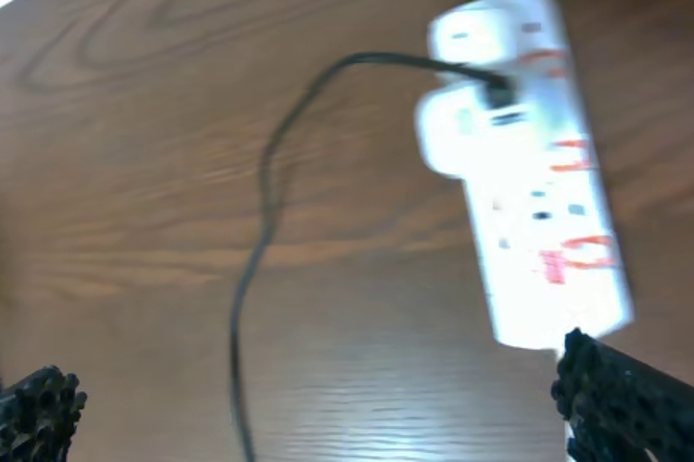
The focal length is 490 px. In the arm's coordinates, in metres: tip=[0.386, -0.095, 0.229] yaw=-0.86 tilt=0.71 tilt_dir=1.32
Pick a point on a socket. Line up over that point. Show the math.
Socket: at (526, 156)
Going straight down, the gripper lands at: (464, 317)
Offset right in the image ≈ 0.041 m
Offset up in the image ≈ 0.092 m
Image right, in the arm's axes = (cos(yaw), sin(yaw)) = (cos(-0.86), sin(-0.86)) = (0.652, -0.758)
Image up, in the arm's axes = (-sin(yaw), cos(yaw)) = (0.758, 0.652)
Move = offset right × image right + offset up × image up = 0.041 × (0.652, -0.758) + 0.092 × (0.758, 0.652) = (0.096, 0.029) m
New position = tip + move = (0.386, -0.095) + (0.096, 0.029) = (0.482, -0.066) m
Distance to move = √(0.096² + 0.029²) = 0.100 m
Already lined up (within 0.02 m)? 0.100 ≥ 0.02, so no
